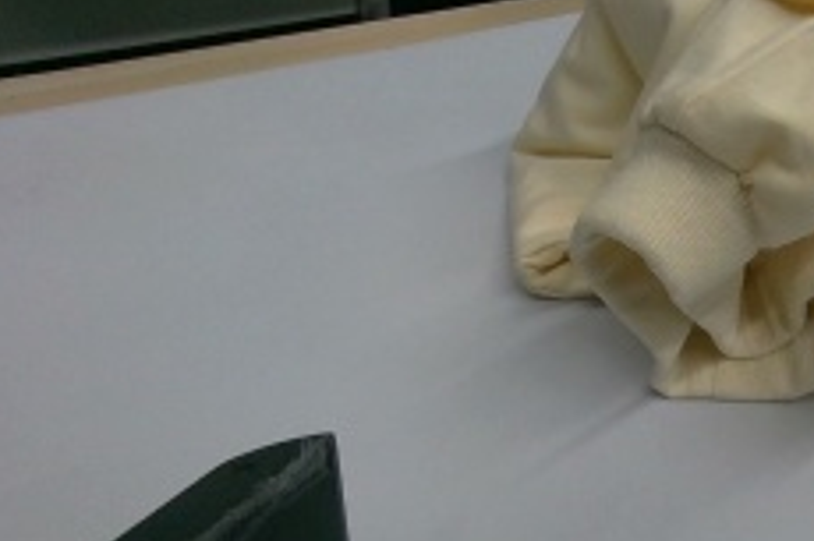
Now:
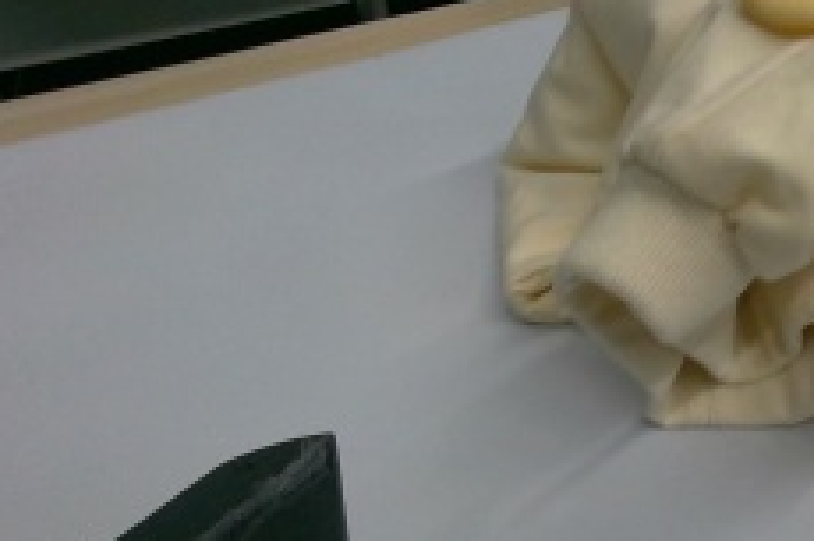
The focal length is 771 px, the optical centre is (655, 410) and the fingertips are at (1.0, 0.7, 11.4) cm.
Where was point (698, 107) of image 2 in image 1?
[718, 74]
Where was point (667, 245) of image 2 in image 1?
[684, 204]
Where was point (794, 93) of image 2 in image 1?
[810, 61]
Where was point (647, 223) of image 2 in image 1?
[665, 182]
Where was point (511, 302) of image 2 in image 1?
[520, 275]
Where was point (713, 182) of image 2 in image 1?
[730, 143]
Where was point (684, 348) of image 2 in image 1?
[694, 314]
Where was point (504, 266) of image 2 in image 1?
[514, 243]
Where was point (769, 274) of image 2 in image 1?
[778, 240]
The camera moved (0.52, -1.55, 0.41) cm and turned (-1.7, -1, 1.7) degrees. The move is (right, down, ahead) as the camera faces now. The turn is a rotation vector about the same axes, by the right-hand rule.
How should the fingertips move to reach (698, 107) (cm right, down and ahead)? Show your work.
Same point in image 1: (718, 74)
Lens distortion: small
Without the rotation = (718, 74) rotated by (1.7, 1, -1.7) degrees = (722, 44)
Parallax in y = 44 - 107 = -63 px
Pixels from centre = 44 - 410 = -366 px
Depth = (focal length * move down - pixels from centre * move ahead) / parallax = (771 * (-1.55) - (-366) * 0.41) / (-63) = (-1195.05 - (-150.06)) / (-63) = -1044.99 / (-63) = 16.6 cm
Right of the camera = (x - centre x) * depth / focal length = (698 - 655) * 16.6 / 771 = 0.9 cm
Down from the camera = (y - centre y) * depth / focal length = (107 - 410) * 16.6 / 771 = -6.5 cm
From the fingertips = (right, down, depth) - fingertips = (0.9, -6.5, 16.6) - (1.0, 0.7, 11.4) = (-0.1, -7.2, 5.2) cm
Between the fingers? no
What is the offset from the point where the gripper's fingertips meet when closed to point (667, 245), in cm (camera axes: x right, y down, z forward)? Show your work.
Same point in image 1: (684, 204)
Lens distortion: small
Without the rotation = (684, 204) rotated by (1.7, 1, -1.7) degrees = (691, 178)
Parallax in y = 178 - 245 = -67 px
Pixels from centre = 178 - 410 = -232 px
Depth = (focal length * move down - pixels from centre * move ahead) / parallax = (771 * (-1.55) - (-232) * 0.41) / (-67) = (-1195.05 - (-95.12)) / (-67) = -1099.93 / (-67) = 16.4 cm
Right of the camera = (x - centre x) * depth / focal length = (667 - 655) * 16.4 / 771 = 0.3 cm
Down from the camera = (y - centre y) * depth / focal length = (245 - 410) * 16.4 / 771 = -3.5 cm
From the fingertips = (right, down, depth) - fingertips = (0.3, -3.5, 16.4) - (1.0, 0.7, 11.4) = (-0.7, -4.2, 5.0) cm
Between the fingers? no
